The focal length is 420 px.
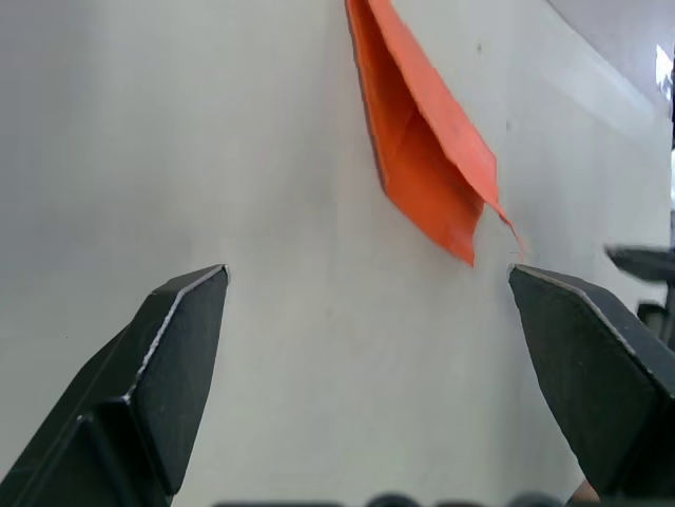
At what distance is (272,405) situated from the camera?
13.8 cm

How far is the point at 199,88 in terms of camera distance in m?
0.126

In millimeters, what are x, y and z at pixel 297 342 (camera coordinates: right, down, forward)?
(-14, 32, 147)

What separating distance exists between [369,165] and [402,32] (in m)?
0.064

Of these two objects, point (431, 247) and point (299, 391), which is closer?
point (299, 391)

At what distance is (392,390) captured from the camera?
0.599ft

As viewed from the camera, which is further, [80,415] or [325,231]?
[325,231]

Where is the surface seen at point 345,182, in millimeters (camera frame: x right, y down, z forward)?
(3, -28, 165)

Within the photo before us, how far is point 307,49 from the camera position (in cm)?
15.0

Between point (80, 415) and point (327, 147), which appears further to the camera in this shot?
point (327, 147)

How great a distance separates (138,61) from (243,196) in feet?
0.154

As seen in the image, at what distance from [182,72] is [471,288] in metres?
0.173

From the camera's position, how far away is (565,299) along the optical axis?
0.249 feet

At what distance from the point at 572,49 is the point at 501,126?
146 mm

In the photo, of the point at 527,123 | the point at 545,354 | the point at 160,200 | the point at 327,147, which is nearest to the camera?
the point at 545,354

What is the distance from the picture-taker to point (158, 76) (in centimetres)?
11.5

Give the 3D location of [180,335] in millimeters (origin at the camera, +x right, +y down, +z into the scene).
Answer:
(-27, 14, 71)

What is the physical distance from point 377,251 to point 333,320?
0.036 metres

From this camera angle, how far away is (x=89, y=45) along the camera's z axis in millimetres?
104

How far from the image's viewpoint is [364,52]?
17.0 centimetres

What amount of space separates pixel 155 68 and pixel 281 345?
93 millimetres

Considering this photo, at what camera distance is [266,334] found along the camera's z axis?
0.138 m

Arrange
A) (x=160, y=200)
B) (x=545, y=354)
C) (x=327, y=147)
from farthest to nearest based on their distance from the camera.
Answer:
(x=327, y=147) > (x=160, y=200) > (x=545, y=354)
